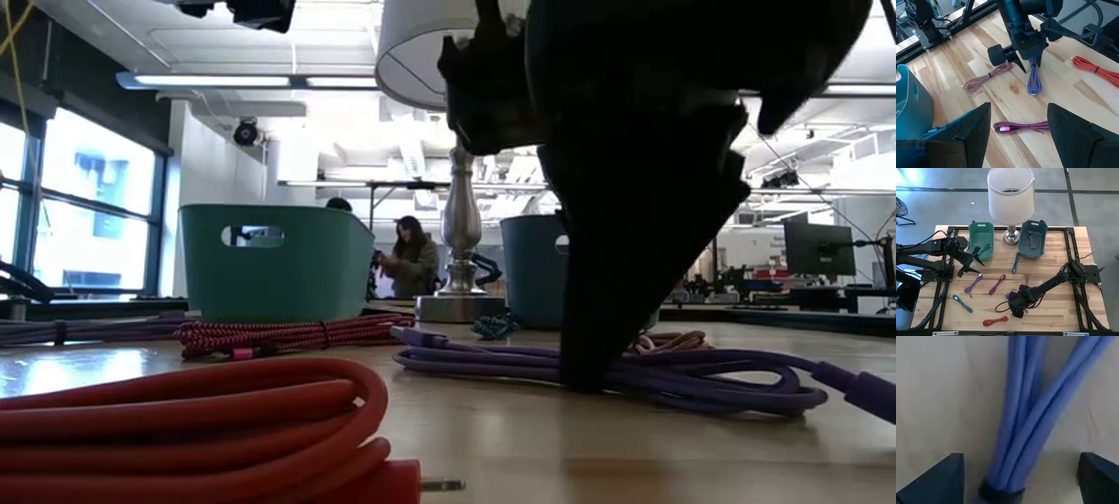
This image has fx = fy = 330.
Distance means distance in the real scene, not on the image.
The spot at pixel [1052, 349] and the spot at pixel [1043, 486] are 4.6 cm apart.
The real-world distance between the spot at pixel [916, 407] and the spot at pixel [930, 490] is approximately 4.3 cm.
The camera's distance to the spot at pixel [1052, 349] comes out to 10.7 cm.
